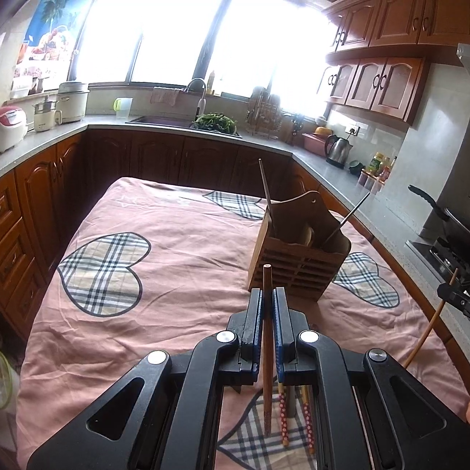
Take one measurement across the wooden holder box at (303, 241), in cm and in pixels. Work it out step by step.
Actual size ≈ 19.0 cm
Endpoints: (290, 294), (316, 191)
Size in the image = sqrt((316 - 290)^2 + (294 - 191)^2) = 106 px
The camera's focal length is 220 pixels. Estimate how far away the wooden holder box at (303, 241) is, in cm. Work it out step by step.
Depth = focal length * actual size / size in the image = 220 * 19.0 / 106 = 39.4 cm
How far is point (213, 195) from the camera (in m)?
0.658
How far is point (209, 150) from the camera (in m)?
1.302
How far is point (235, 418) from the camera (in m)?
0.199
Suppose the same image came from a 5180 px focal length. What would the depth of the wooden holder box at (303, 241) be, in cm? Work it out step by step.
Depth = focal length * actual size / size in the image = 5180 * 19.0 / 106 = 928.5 cm
